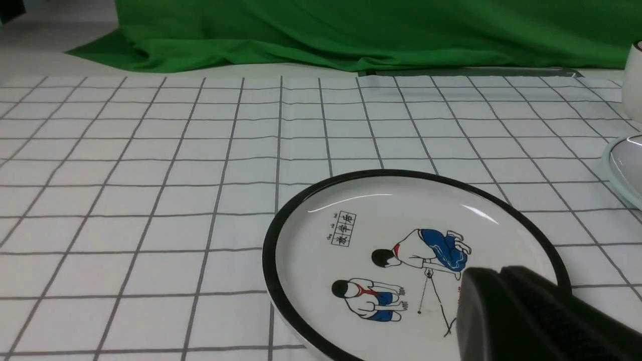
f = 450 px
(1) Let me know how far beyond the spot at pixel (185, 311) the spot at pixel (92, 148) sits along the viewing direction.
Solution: 148 mm
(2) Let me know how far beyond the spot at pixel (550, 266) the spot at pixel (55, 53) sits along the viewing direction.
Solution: 331 mm
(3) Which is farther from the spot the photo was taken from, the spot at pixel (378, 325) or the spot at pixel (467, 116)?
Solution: the spot at pixel (467, 116)
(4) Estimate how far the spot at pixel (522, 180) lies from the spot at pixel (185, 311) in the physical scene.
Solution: 301 mm
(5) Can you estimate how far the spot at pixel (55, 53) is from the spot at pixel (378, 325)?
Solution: 590 mm
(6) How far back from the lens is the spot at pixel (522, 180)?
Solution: 403 mm
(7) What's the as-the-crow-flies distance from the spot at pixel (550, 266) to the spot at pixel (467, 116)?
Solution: 249 mm
